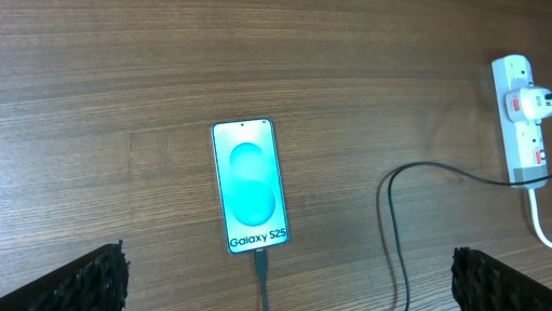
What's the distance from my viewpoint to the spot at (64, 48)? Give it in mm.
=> 369 mm
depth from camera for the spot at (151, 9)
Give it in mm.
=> 396 mm
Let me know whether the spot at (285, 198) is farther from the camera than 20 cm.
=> yes
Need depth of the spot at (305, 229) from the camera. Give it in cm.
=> 42.2 cm
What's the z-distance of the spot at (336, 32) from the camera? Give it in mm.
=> 458 mm
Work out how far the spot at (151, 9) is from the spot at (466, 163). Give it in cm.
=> 46.7 cm
